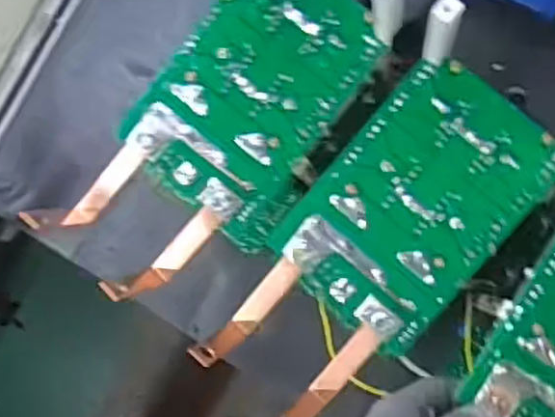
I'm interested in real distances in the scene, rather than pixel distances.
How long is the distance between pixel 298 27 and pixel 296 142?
2.91 inches

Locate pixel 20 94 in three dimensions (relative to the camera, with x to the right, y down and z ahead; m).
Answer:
(-0.231, -0.102, 0.652)

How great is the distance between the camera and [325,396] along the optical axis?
466 millimetres

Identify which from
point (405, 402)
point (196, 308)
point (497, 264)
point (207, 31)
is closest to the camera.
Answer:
point (405, 402)

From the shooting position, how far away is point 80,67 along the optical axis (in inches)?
25.47

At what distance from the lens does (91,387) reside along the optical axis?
131.6 cm

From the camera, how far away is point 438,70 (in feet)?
1.52

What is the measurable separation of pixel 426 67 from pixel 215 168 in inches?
5.88

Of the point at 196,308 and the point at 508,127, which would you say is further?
the point at 196,308

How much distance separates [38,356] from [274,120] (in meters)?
1.00

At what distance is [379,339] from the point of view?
449mm

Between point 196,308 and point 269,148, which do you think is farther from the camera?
point 196,308

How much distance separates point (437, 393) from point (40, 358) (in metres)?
1.03

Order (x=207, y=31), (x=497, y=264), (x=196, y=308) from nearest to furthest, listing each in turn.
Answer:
(x=207, y=31) < (x=497, y=264) < (x=196, y=308)

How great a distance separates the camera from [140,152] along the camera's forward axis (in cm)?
48.6

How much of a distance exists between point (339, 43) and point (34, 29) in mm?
320

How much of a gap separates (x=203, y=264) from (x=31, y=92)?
0.22 m

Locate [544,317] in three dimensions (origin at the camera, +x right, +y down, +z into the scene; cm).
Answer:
(16.3, 6.7, 43.9)

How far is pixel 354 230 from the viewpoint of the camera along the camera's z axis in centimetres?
45.9

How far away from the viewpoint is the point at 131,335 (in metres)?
1.29

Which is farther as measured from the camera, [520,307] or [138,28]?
[138,28]

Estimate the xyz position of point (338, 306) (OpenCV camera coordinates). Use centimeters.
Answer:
(3.9, 6.3, 46.1)

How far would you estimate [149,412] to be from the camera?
1.31 meters
